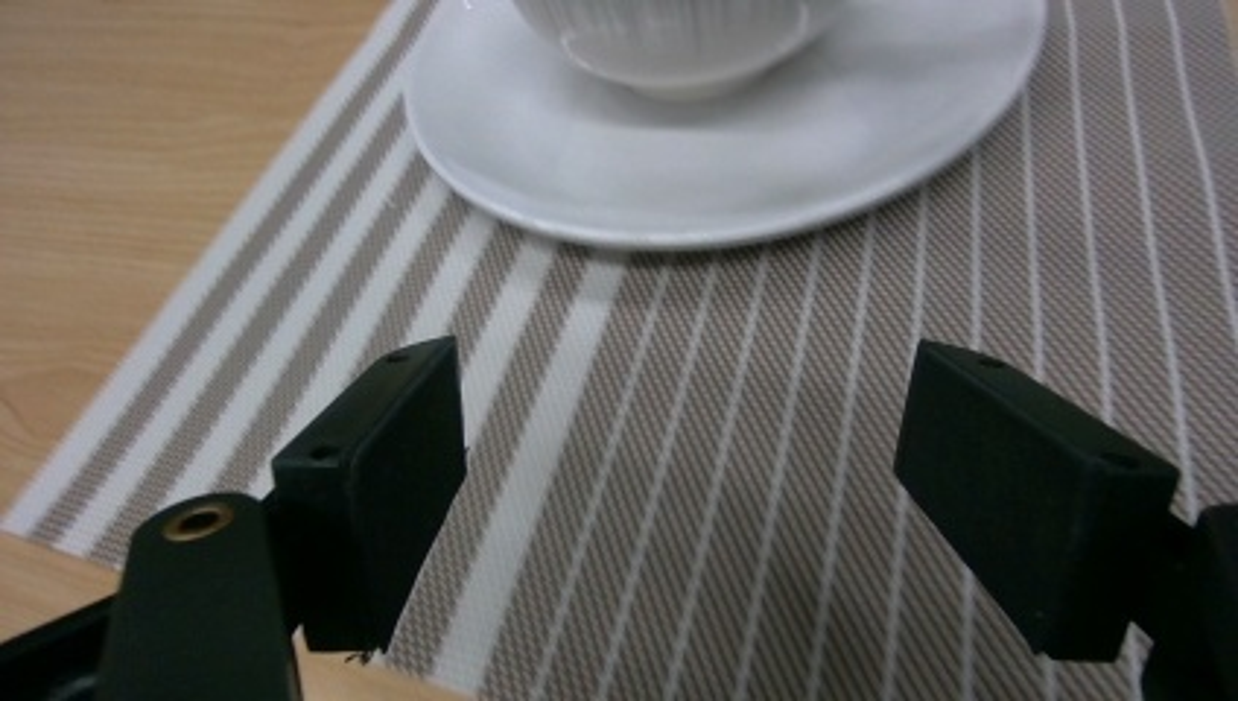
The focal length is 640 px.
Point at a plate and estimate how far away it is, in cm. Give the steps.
Location: (731, 144)
Edges: (410, 125), (994, 125)
Apparent size = 994 − 410 = 584 px
True size ≈ 16.9 cm
Depth = focal length × true size ÷ apparent size = 640 × 16.9 ÷ 584 = 18.5 cm
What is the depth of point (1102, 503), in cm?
6.5
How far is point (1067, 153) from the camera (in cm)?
17.3
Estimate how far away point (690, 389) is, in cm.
15.5
